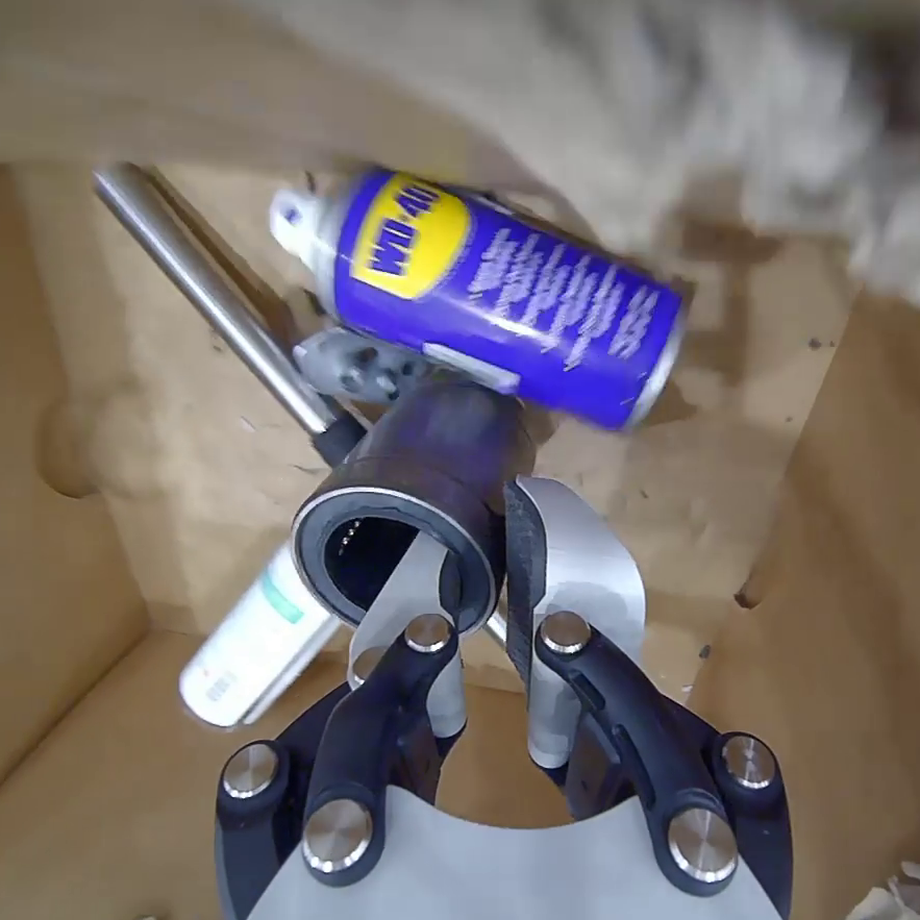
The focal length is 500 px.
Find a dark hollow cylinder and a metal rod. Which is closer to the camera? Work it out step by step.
Dark hollow cylinder: pixel (422, 486), depth ~ 10.5 cm
Metal rod: pixel (201, 286), depth ~ 16.0 cm
Depths: 10.5 < 16.0
Closer to the camera: dark hollow cylinder
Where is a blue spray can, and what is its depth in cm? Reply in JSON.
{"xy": [508, 299], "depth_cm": 12.4}
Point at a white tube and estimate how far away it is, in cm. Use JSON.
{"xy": [255, 641], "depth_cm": 18.4}
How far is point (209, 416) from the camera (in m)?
0.19
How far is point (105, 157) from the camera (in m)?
0.15
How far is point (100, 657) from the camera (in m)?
0.23
